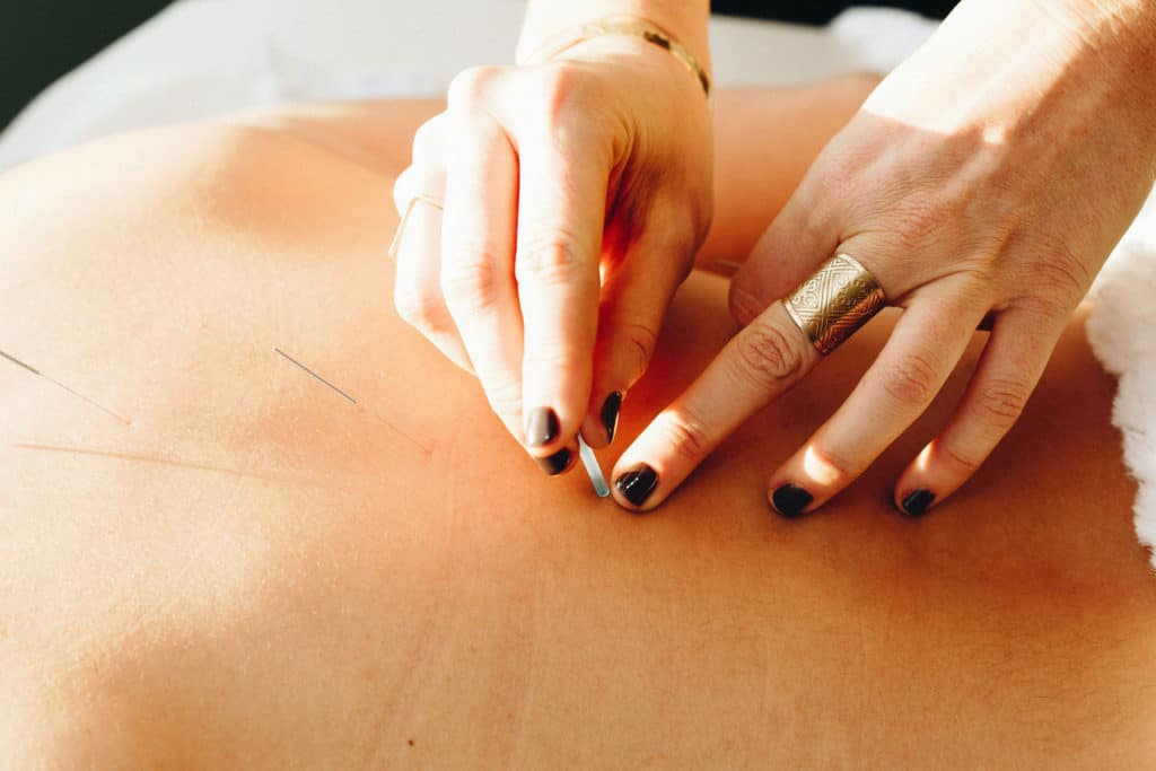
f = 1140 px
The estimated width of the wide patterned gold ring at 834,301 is 2.3 cm.
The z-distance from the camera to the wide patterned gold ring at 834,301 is 29.3 cm.
